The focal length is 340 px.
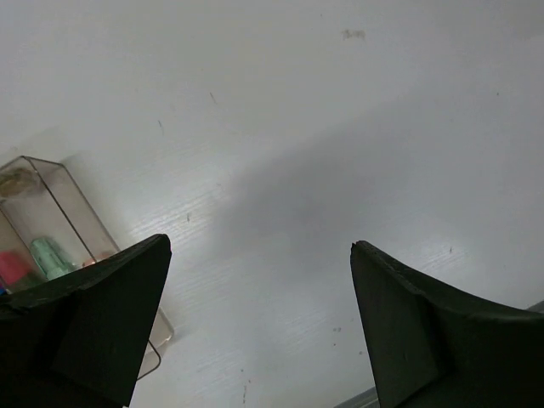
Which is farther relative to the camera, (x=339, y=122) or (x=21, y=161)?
(x=339, y=122)

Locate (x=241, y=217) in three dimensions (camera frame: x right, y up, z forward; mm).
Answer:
(-33, -11, 371)

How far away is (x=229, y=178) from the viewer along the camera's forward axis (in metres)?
0.368

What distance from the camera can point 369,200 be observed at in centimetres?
38.3

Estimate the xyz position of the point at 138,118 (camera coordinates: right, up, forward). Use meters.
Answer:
(-0.144, 0.095, 0.357)

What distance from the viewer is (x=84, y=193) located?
0.355 m

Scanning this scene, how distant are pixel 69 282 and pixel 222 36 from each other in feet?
1.124

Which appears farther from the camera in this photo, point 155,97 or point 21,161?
point 155,97

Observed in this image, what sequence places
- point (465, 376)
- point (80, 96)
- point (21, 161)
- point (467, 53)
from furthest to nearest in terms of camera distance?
point (467, 53), point (80, 96), point (21, 161), point (465, 376)

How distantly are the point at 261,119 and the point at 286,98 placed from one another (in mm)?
37

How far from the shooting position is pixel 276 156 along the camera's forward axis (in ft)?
1.221

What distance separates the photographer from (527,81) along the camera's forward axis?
15.61 inches

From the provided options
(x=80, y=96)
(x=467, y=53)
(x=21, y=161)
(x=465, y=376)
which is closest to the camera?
(x=465, y=376)

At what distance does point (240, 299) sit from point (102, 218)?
0.175m

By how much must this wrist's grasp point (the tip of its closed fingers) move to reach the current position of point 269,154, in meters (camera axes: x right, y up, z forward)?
(0.003, 0.075, 0.222)

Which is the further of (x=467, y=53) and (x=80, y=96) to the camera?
(x=467, y=53)

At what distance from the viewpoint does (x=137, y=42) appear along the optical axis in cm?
35.5

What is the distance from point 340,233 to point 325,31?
0.751 ft

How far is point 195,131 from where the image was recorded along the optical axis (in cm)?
36.3

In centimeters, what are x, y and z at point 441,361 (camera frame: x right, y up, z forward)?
(3.6, -3.3, 7.0)

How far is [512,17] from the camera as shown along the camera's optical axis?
0.393m

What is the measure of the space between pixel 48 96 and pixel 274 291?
0.320 metres

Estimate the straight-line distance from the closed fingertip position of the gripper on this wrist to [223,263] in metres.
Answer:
0.231

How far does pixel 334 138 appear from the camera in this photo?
37.7 centimetres

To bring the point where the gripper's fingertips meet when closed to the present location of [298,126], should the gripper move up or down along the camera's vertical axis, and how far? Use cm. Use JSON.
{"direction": "up", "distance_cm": 10.7}

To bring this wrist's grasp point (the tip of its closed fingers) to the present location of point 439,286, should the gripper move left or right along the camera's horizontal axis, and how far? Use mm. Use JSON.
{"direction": "right", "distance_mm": 52}

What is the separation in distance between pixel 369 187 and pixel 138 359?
319 mm
